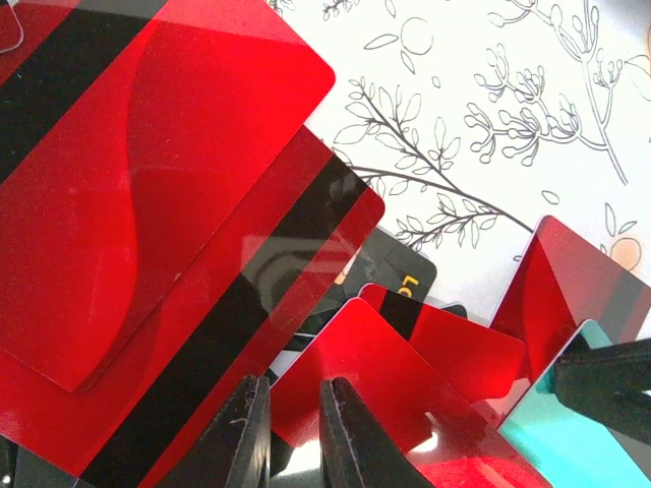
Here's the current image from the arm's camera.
Q: Determine the additional camera distance of the point at (491, 392) over the point at (72, 44). Measure in inches. Tell me briefly.
A: My estimate is 1.8 in.
Q: Guess how far the point at (647, 388) is from the lens. Measure in inches. Tell me briefly.
A: Roughly 4.6 in.
Q: How far is the point at (30, 287) from where the picture was taken, in inches? Tell me briefly.
A: Around 3.1 in.
Q: For this image, determine the depth of the point at (183, 361). Measure in inches. Tell me briefly.
A: Maybe 3.5 in.
Q: distance camera the point at (3, 71)
Measure in inches. Tell me briefly.
A: It's roughly 2.9 in from the lens.
Q: Could you estimate how far the point at (66, 229) is from the camera, in inches? Tell me briefly.
A: Looks like 3.1 in.
